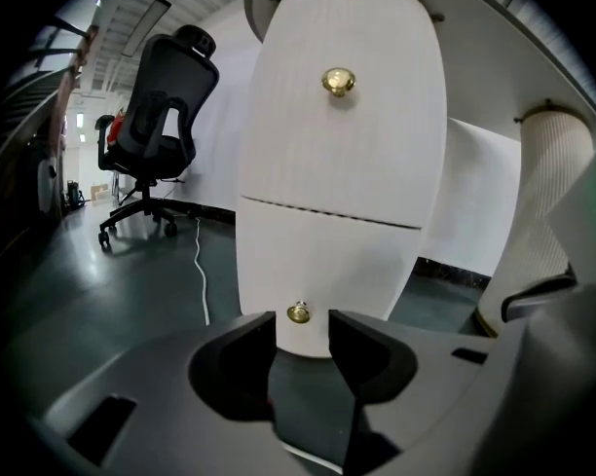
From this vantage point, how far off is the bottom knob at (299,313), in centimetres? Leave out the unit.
15.4
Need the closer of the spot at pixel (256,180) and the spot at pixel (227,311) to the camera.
spot at pixel (256,180)
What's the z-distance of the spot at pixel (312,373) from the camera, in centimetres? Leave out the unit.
19.3
